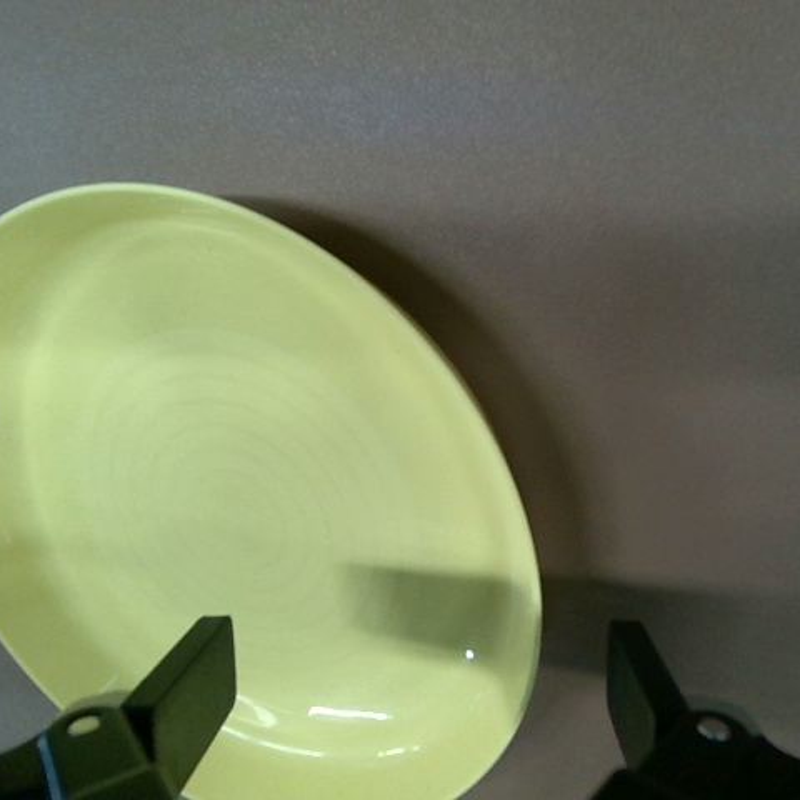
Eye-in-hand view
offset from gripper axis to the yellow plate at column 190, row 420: left by 6 cm; up by 5 cm
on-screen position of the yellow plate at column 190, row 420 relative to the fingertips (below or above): above
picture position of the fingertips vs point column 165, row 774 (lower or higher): higher
